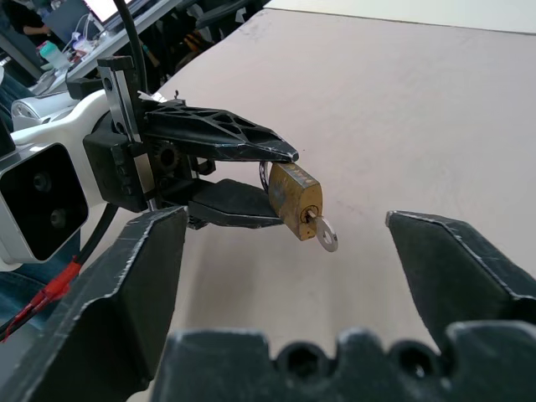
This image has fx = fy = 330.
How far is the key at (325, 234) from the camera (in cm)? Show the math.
Physical span ≈ 1.8 cm
Opposite edges: (312, 210), (335, 251)
Span in the image = √((335 − 312)² + (251 − 210)²) = 47 px
Distance from the camera = focal length × physical span ÷ span in the image = 330 × 1.8 ÷ 47 = 12.6 cm
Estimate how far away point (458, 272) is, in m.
0.071
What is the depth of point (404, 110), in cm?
22.3
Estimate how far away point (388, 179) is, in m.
0.193
